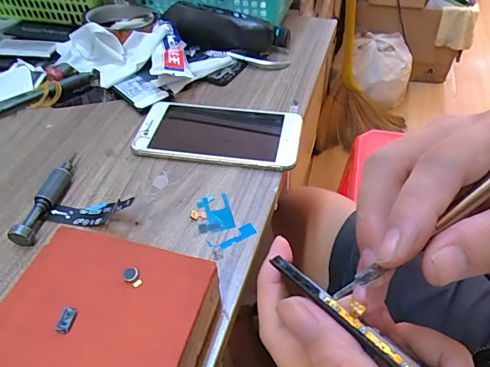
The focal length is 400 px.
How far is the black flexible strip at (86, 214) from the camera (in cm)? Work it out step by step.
Opposite edges: (44, 215), (130, 206)
Physical size across the line of sight ≈ 7.0 cm
Size in the image = √((130 − 44)² + (215 − 206)²) = 86 px
Distance = focal length × physical size / size in the image = 400 × 7.0 / 86 = 32.6 cm
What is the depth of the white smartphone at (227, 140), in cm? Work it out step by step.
Opposite edges: (139, 129), (299, 143)
Physical size across the line of sight ≈ 15.5 cm
Size in the image = √((299 − 139)² + (143 − 129)²) = 161 px
Distance = focal length × physical size / size in the image = 400 × 15.5 / 161 = 38.5 cm
